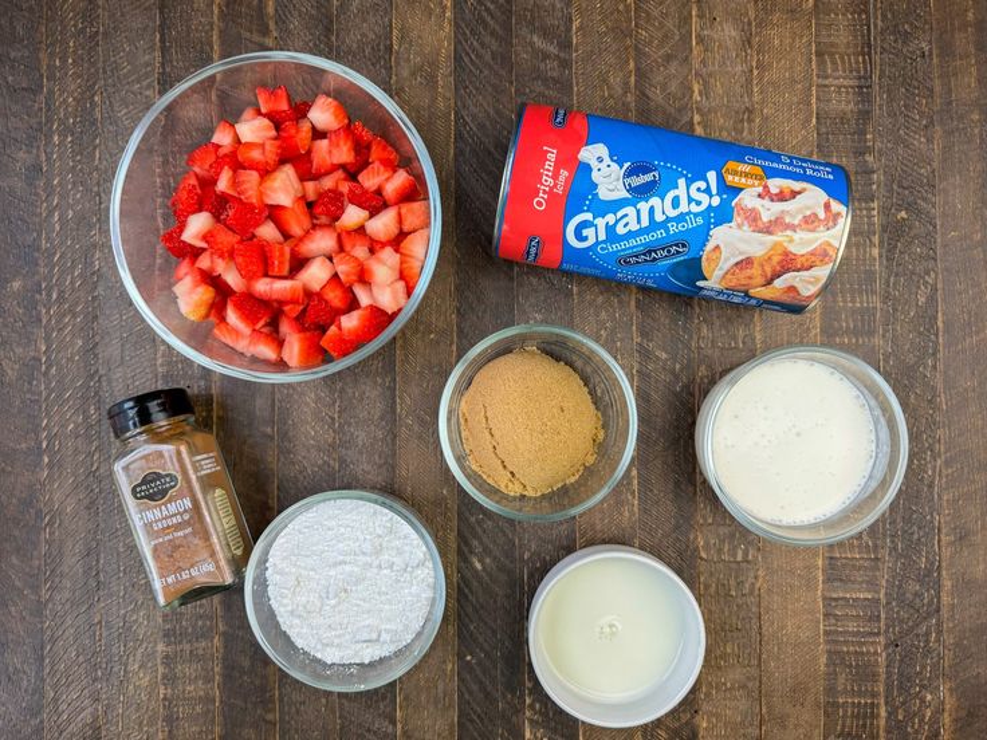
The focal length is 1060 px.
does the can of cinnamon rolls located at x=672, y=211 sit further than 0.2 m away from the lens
Yep
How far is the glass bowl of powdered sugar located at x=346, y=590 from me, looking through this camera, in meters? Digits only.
0.548
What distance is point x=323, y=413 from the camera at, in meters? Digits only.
0.572
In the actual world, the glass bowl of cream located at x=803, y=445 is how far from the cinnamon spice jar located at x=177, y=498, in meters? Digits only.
0.317
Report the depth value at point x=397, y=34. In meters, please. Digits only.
0.572
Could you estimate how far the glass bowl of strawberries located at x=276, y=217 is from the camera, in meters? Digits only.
0.526
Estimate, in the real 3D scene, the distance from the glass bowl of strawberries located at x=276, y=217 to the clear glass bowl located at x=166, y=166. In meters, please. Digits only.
0.071
